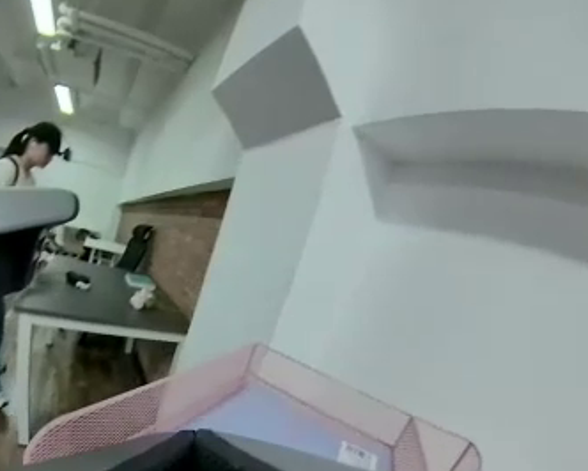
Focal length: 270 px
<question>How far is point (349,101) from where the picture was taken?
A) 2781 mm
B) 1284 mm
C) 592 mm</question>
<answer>C</answer>
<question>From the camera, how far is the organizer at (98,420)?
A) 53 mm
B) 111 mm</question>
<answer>B</answer>
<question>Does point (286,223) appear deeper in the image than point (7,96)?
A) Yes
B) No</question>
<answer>B</answer>
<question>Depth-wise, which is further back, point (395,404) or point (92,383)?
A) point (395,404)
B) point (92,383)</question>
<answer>B</answer>
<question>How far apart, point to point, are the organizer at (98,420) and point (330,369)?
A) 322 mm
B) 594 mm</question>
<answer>B</answer>
